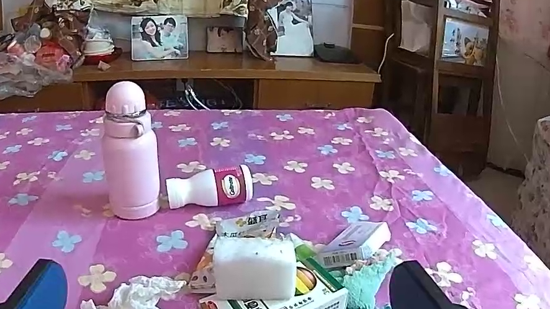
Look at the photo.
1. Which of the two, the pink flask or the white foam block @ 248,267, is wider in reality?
The pink flask.
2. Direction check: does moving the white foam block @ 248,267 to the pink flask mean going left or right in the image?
Left.
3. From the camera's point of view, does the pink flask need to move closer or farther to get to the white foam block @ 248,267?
Closer.
